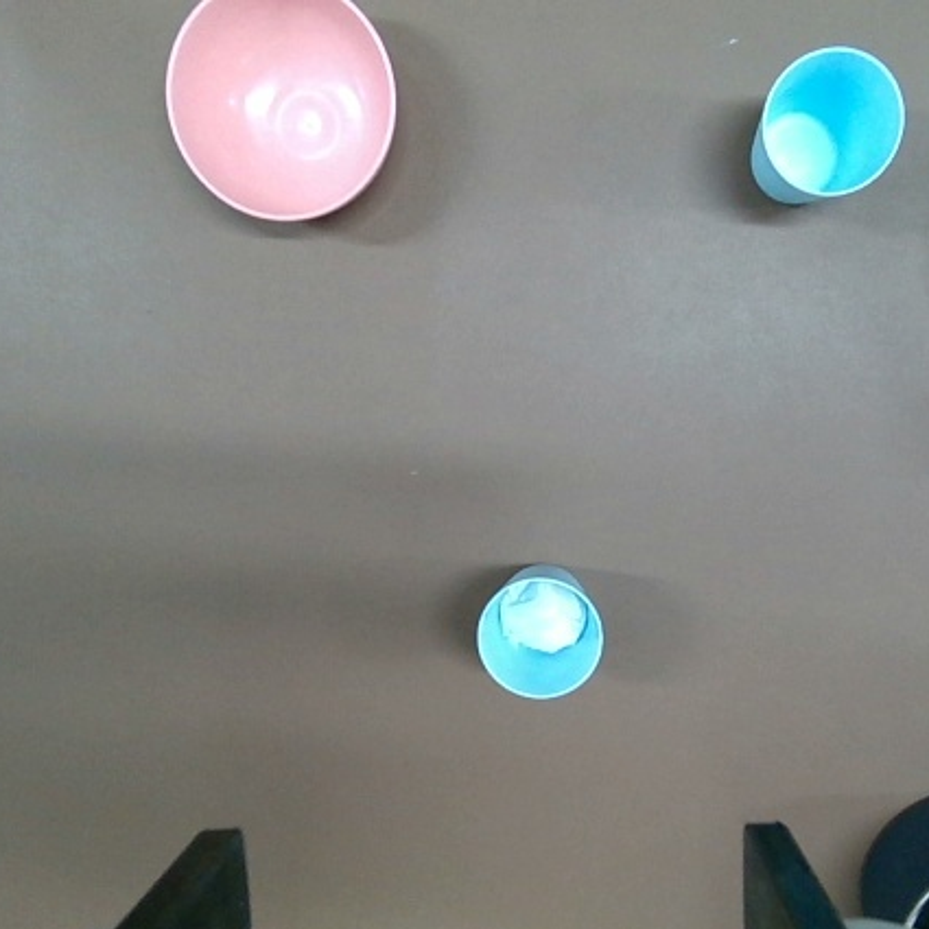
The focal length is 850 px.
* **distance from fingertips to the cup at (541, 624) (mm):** 414
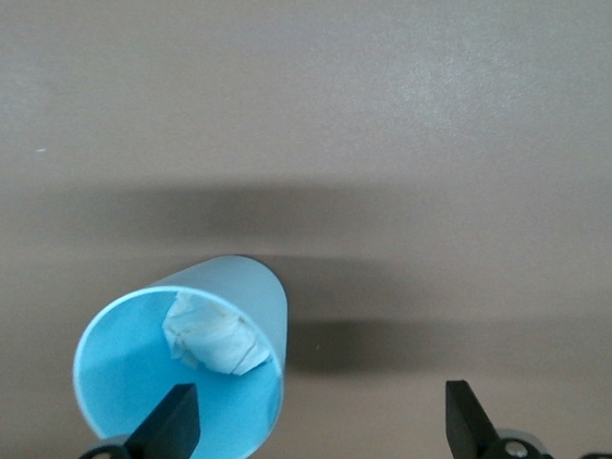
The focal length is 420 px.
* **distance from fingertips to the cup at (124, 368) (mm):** 89
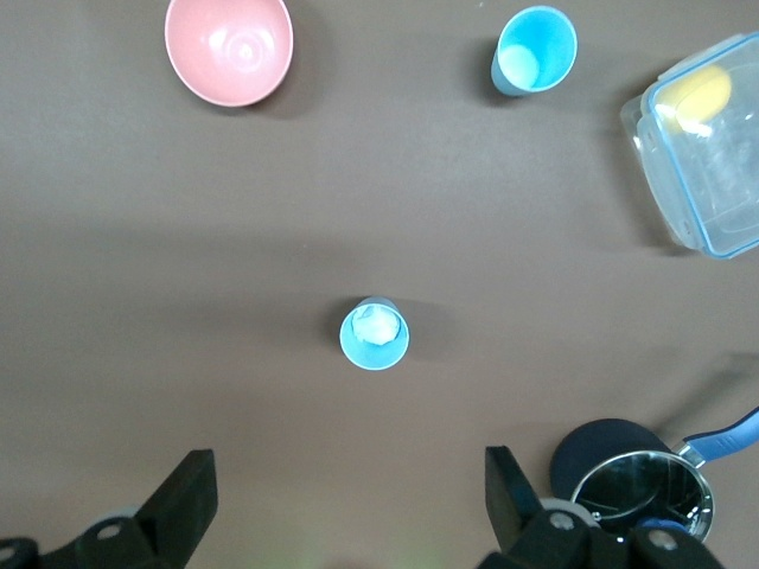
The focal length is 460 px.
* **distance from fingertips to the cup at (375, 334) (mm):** 408
